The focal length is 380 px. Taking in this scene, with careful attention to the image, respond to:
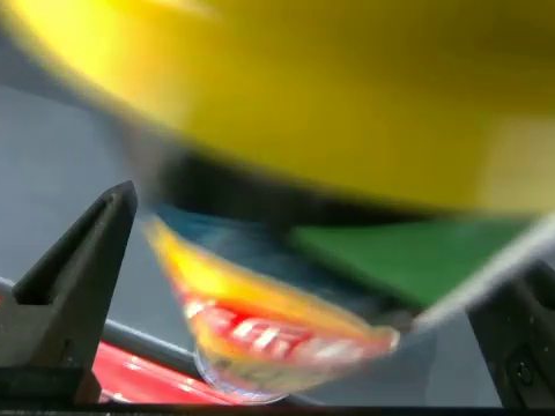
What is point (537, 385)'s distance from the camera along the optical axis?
8.0cm

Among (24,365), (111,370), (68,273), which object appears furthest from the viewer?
(111,370)

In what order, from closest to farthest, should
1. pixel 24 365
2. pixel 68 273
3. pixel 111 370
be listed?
pixel 24 365
pixel 68 273
pixel 111 370

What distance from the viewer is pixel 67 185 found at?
0.26 meters

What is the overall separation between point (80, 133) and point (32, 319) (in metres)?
0.25

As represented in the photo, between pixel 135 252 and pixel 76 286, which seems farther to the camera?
pixel 135 252

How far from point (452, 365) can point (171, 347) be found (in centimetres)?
15.6

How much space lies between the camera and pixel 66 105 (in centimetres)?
29.6

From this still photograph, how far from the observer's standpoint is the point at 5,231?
0.751 ft

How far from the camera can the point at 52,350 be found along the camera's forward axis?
0.234 feet

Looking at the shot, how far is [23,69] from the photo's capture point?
312 mm

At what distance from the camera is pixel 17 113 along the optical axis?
284 millimetres

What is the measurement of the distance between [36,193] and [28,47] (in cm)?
16.6

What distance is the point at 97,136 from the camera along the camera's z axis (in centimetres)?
28.3

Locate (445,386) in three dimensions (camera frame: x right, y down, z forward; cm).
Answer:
(9.0, 9.7, 21.3)

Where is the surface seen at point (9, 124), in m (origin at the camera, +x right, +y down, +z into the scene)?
(-0.203, -0.064, 0.277)

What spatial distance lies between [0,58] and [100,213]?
31.2 cm

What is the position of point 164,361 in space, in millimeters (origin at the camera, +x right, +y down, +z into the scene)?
(-60, 82, 201)

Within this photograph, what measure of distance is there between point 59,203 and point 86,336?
0.19m

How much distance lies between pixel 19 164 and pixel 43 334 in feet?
0.79

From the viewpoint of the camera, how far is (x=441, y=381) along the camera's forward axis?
0.701ft

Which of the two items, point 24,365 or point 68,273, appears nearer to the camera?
point 24,365

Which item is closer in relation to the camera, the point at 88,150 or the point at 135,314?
the point at 135,314
